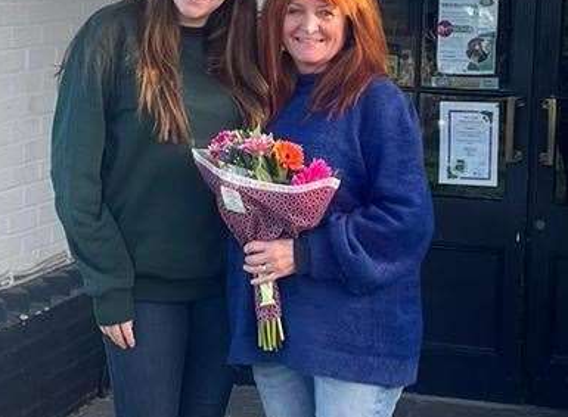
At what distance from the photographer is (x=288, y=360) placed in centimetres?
420

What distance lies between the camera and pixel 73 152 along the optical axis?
4238 mm

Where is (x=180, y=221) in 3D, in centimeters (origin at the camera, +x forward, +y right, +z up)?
(431, -25, -3)

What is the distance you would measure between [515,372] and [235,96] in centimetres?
312

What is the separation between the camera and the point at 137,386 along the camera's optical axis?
431 cm

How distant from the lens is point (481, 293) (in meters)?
7.11

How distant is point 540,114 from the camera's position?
6.94m

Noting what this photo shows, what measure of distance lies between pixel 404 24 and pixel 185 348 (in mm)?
2976

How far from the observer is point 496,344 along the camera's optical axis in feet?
23.4

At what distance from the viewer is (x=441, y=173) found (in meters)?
7.11

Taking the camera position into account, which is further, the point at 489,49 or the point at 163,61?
the point at 489,49

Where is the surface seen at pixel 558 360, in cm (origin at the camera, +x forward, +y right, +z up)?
(706, 108, -60)

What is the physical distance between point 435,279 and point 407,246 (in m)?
3.01

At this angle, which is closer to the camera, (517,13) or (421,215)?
(421,215)

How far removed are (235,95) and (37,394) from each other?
8.02 ft

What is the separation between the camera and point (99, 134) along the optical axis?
14.0 ft

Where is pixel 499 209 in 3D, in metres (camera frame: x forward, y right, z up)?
(7.04, 0.84, -0.01)

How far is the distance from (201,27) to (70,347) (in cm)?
256

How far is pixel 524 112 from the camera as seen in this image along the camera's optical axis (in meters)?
6.96

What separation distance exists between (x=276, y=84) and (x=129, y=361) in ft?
2.49

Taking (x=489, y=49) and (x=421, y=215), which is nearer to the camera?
(x=421, y=215)
